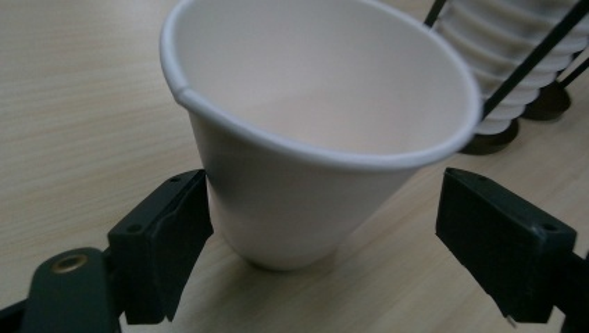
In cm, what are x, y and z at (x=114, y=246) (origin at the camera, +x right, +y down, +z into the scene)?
(-3.7, 1.6, 6.1)

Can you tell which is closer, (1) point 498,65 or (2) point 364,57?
(2) point 364,57

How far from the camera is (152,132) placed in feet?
0.56

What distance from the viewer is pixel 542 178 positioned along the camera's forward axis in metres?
0.21

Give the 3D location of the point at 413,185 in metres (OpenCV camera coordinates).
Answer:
(0.074, 0.012, 0.185)

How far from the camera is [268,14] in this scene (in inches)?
3.81

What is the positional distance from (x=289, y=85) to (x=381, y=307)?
10.4cm

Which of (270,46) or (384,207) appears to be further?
(384,207)

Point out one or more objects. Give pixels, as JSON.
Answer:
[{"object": "single paper cup", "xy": [313, 139]}]

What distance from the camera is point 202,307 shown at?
0.12 meters

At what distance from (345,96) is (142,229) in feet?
0.29

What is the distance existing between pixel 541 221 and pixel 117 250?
3.51 inches

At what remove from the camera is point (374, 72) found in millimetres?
106

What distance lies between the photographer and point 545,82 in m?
0.18

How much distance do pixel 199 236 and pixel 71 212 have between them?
84 mm

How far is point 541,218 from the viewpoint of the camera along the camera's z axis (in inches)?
2.53

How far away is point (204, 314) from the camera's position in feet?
0.39

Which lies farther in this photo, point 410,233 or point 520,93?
point 520,93
